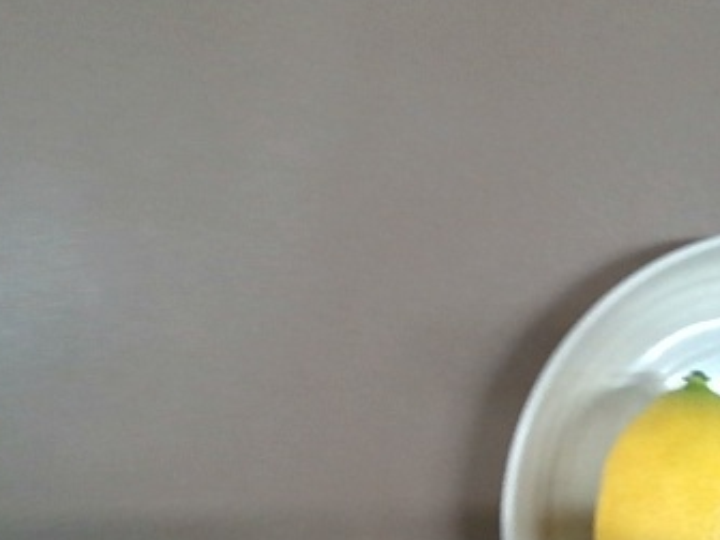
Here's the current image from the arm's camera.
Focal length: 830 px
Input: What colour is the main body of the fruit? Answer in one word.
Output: Yellow
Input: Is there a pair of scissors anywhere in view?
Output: No, there isn't
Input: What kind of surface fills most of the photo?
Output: A plain, smooth grey surface
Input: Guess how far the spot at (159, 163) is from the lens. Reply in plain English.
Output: The image puts the spot at (159, 163) at a depth of 300 millimetres.
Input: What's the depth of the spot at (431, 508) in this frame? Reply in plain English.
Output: The spot at (431, 508) has a depth from the camera of 291 millimetres.
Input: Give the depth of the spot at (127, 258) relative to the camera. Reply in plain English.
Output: The spot at (127, 258) sits 298 millimetres from the camera.
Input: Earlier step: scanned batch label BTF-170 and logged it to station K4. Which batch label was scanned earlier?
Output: BTF-170
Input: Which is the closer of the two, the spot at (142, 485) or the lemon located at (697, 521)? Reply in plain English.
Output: Comparing the spot at (142, 485) with the lemon located at (697, 521), the nearer to the camera is the lemon located at (697, 521).
